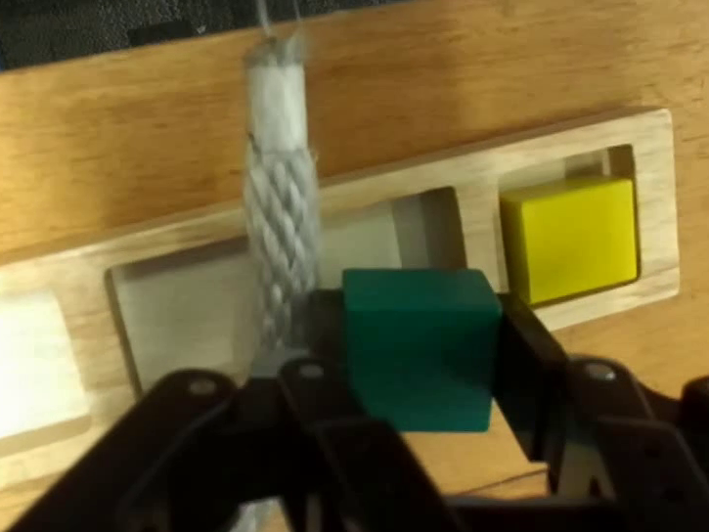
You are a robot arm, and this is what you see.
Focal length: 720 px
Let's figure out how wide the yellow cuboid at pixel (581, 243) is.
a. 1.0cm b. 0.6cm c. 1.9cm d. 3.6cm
d. 3.6cm
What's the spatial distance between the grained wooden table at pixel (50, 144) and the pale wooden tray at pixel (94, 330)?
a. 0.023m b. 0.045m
b. 0.045m
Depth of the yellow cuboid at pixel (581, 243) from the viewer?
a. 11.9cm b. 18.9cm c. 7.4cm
b. 18.9cm
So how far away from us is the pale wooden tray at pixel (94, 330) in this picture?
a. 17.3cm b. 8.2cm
a. 17.3cm
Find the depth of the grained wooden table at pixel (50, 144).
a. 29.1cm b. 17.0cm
b. 17.0cm
